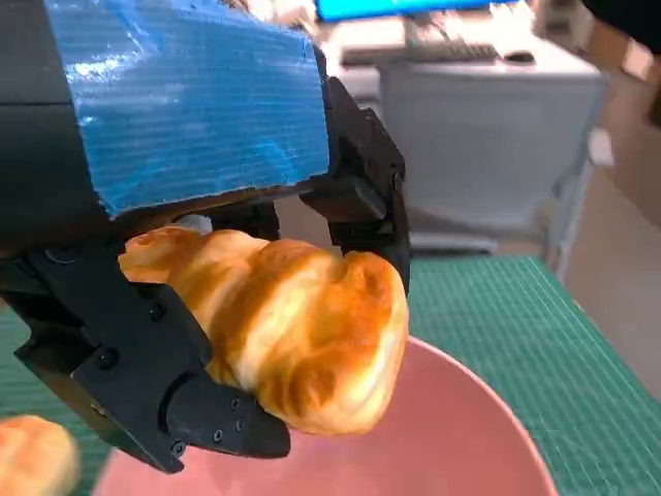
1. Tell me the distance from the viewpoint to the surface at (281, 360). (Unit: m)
0.10
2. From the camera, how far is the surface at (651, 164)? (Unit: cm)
226
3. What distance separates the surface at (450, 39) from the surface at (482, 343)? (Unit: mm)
1154
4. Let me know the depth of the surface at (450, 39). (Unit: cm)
123
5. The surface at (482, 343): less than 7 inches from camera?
nope
